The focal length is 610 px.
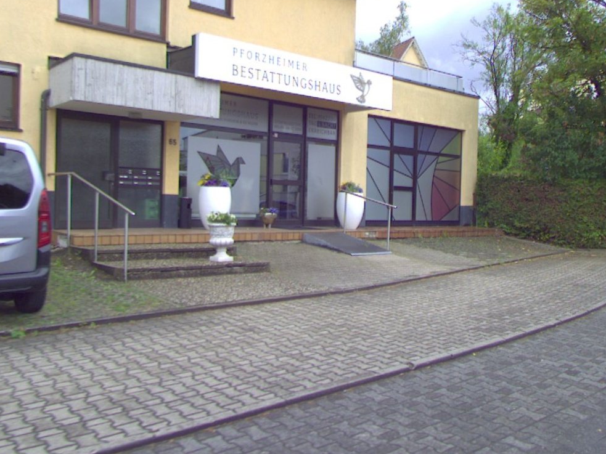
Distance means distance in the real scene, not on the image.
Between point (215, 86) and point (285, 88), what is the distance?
1.58m

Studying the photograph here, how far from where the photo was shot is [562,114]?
17972 millimetres

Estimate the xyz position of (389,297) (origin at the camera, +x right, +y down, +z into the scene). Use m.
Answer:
(1.17, 0.92, 8.27)

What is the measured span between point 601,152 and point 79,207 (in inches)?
515

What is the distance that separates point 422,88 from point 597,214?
5.73m

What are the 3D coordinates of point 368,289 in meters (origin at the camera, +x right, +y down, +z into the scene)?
(0.95, 0.86, 8.86)

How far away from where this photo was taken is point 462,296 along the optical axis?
8596 mm

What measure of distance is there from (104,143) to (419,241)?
729cm

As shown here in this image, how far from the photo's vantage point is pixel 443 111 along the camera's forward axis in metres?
18.0

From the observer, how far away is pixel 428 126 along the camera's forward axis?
17851 millimetres

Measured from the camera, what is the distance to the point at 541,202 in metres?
17.2

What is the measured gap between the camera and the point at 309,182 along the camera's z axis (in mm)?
14995

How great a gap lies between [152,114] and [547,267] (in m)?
8.32

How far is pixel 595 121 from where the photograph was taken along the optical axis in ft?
54.6

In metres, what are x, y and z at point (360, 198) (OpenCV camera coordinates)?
(1.38, -0.67, 14.54)

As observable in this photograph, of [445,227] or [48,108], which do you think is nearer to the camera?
[48,108]

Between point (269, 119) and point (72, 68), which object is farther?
point (269, 119)

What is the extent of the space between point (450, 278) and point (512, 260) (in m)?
3.46

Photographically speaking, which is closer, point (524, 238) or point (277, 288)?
point (277, 288)

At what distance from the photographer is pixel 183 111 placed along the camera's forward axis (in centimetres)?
1100

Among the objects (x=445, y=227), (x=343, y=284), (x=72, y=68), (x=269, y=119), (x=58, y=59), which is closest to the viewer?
(x=343, y=284)

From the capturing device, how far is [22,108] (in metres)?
10.5

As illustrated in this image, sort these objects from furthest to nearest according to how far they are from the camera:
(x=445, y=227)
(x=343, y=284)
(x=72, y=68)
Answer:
(x=445, y=227)
(x=72, y=68)
(x=343, y=284)
